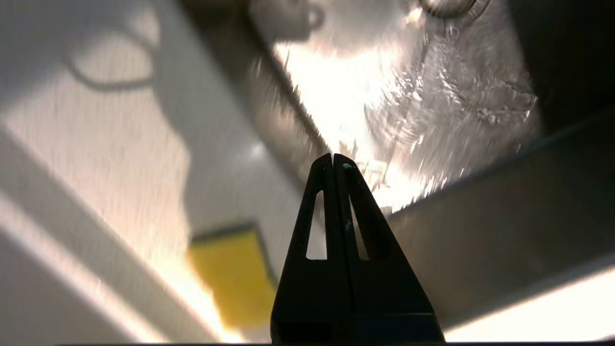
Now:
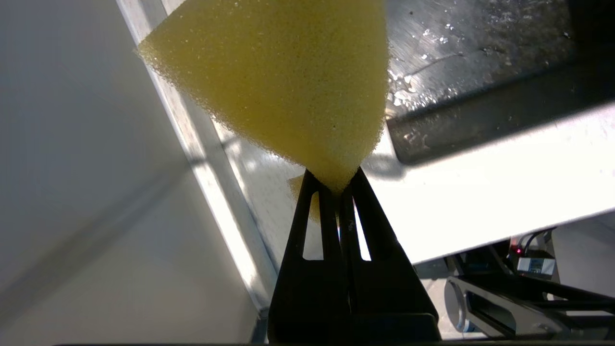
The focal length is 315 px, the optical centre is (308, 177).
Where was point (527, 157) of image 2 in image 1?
[512, 325]
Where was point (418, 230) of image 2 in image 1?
out of view
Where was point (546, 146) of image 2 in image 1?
[527, 315]
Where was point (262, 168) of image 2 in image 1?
out of view
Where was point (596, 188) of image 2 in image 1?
[573, 334]
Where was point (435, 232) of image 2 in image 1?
out of view
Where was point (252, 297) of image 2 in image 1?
out of view
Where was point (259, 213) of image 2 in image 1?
out of view
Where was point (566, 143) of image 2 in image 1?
[544, 310]
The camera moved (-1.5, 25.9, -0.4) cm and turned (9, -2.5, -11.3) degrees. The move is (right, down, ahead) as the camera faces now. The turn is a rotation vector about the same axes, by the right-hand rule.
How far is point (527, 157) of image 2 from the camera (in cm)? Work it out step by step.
In image 1: (512, 325)
Lens distortion: small
Corrected for the turn = (512, 325) rotated by (-9, 2.5, 11.3) degrees = (512, 442)
Disparity in y = 442 - 157 = 285 px
Pixels from centre = 442 - 177 = 265 px
Depth = (focal length * move down - pixels from centre * move ahead) / disparity = (315 * 25.9 - 265 * (-0.4)) / 285 = (8158.5 - (-106)) / 285 = 8264.5 / 285 = 29.0 cm
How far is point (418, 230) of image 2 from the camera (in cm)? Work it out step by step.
In image 1: out of view, so can't triangulate
Estimated depth ≈ 31.3 cm
